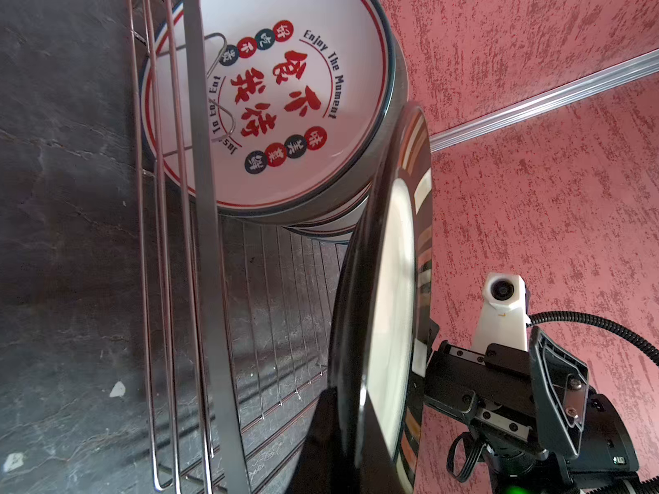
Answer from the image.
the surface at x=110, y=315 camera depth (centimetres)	19.3
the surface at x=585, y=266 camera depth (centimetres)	60.7
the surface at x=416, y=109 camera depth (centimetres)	12.5
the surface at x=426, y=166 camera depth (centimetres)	17.9
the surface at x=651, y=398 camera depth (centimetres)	52.0
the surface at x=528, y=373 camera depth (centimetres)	21.9
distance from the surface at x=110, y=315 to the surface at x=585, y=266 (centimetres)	84.3
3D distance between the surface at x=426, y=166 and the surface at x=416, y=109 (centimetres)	5.9
